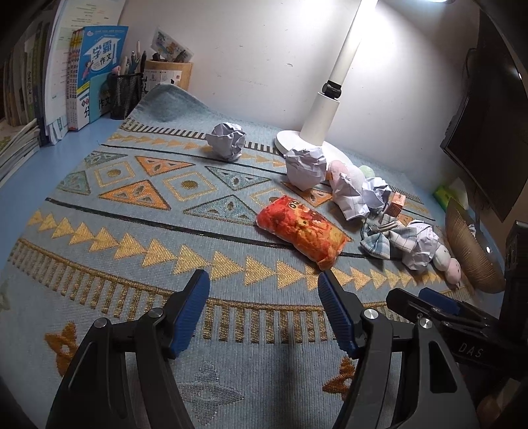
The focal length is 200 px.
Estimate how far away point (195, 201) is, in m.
0.19
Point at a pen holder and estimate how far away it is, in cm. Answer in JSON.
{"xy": [125, 88], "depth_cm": 26.2}
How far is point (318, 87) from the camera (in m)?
0.34
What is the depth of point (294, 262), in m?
0.17
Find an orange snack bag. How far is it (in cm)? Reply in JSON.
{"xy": [286, 218], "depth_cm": 18.0}
